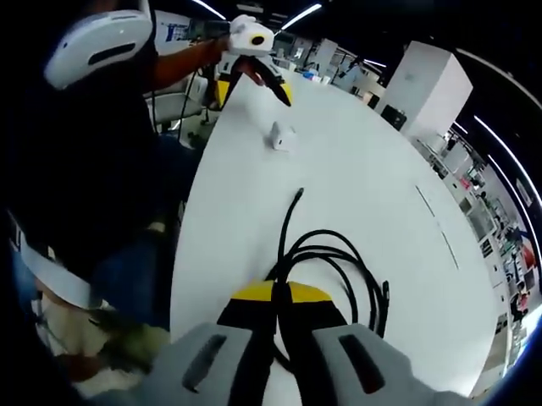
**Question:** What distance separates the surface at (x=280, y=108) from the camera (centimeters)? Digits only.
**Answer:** 45.5

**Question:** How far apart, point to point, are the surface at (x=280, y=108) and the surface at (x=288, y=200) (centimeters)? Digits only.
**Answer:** 35.0

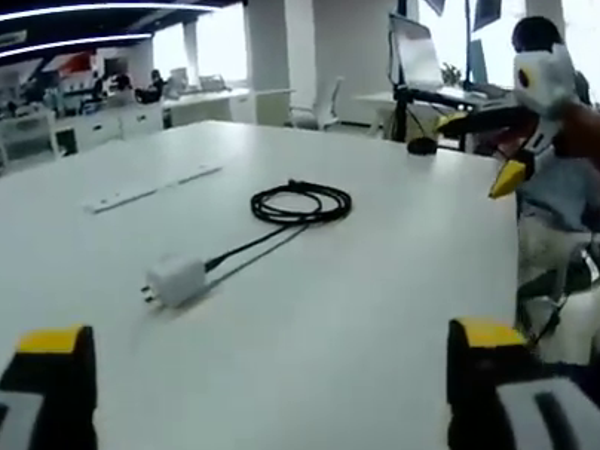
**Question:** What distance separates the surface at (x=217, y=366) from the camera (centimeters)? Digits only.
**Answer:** 21.5

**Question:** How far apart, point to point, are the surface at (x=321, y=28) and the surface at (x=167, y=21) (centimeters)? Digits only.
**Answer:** 355.0

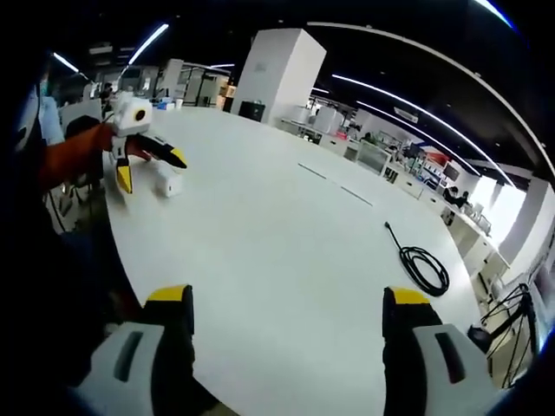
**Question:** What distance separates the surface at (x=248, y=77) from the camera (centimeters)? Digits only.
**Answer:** 252.3

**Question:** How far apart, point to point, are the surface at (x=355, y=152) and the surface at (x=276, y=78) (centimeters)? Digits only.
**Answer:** 168.3

